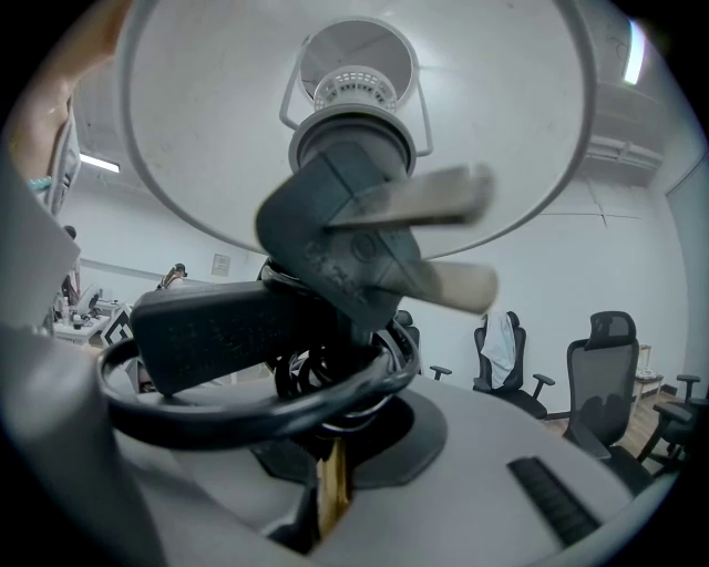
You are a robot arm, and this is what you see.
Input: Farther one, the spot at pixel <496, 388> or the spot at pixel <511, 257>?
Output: The spot at pixel <511, 257>
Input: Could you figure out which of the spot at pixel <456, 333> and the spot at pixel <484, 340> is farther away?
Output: The spot at pixel <456, 333>
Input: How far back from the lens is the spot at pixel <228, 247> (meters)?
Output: 3.84 m
